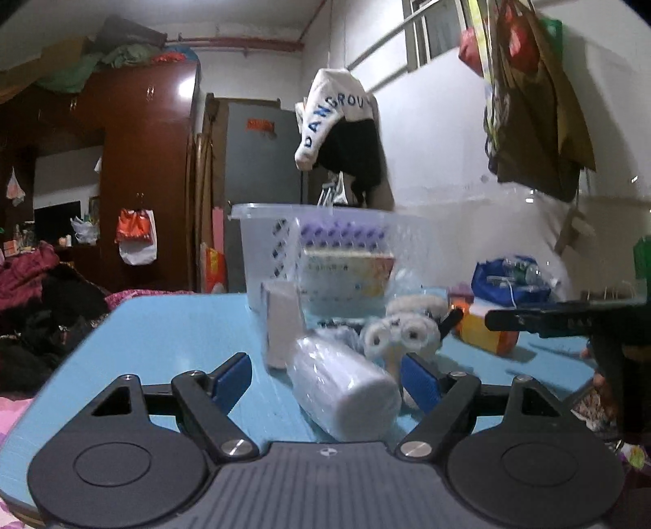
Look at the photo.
> Estimate the true distance between the spot at pixel (218, 228) and the spot at pixel (285, 49).
~2.08 m
> Report the depth value at the spot at pixel (285, 49).
~2.46 m
> i need the depth for the spot at pixel (101, 327)
~0.27 m
> The spot at pixel (176, 251) to the spot at pixel (374, 134), how far?
~1.71 m
> How far off is the spot at pixel (374, 134) from whoever took this picture?
~1.47 m
